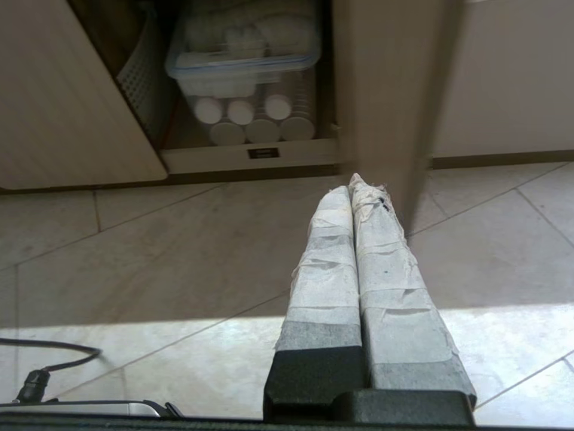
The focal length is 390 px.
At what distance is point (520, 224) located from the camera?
80.2 centimetres

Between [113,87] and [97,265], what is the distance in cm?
39.1

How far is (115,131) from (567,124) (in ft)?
3.126

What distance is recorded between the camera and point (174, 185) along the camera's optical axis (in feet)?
3.249

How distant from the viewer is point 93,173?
3.047ft

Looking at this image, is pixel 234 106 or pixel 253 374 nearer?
pixel 253 374

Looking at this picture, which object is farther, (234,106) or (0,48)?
(234,106)

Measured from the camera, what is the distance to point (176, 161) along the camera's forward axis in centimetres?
92.2

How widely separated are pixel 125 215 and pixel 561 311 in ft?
3.148

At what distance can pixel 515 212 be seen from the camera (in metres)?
0.821

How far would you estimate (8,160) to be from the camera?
2.956ft

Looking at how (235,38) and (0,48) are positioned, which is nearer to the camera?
(0,48)

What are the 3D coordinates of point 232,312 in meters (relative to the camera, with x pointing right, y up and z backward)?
(-0.106, -0.192, -0.777)

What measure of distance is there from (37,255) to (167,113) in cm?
44.7

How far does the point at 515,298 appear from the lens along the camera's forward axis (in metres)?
0.714

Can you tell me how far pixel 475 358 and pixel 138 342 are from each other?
2.073ft

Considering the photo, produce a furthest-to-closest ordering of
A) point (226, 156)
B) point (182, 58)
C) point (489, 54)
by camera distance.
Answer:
1. point (226, 156)
2. point (182, 58)
3. point (489, 54)

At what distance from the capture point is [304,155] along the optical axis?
88.4 centimetres

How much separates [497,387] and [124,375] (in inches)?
26.34

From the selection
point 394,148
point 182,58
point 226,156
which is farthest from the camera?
point 226,156

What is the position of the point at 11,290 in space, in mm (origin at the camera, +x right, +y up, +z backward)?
(-591, -161, -883)

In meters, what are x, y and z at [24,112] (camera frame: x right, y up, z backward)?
(-0.501, 0.198, -0.785)

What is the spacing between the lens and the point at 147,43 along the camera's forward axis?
2.953ft
